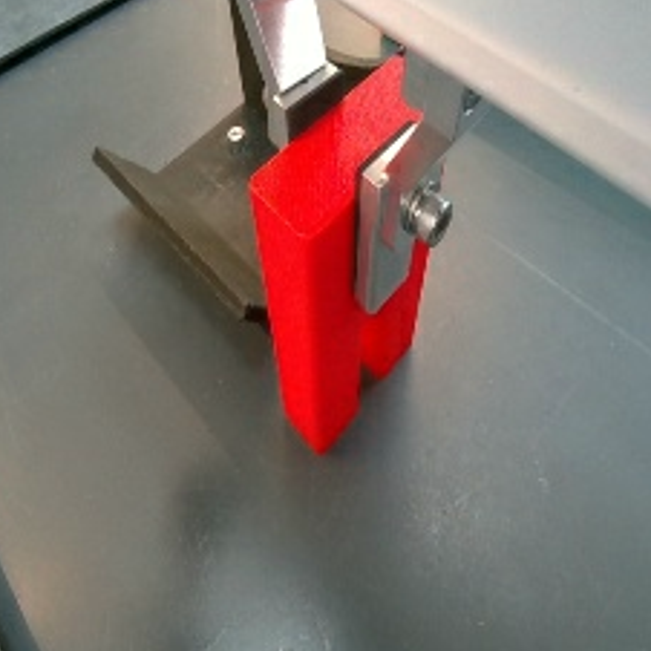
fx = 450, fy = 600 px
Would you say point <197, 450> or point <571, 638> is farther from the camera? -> point <197, 450>
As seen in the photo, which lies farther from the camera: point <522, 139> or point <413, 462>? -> point <522, 139>
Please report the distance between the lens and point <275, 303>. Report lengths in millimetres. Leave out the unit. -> 156
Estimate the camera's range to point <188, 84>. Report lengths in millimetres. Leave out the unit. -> 319
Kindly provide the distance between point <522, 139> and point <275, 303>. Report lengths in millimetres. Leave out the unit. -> 203
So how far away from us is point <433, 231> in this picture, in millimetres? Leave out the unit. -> 118
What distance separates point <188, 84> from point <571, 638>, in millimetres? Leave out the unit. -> 324
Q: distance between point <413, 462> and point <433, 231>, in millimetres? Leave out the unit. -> 95
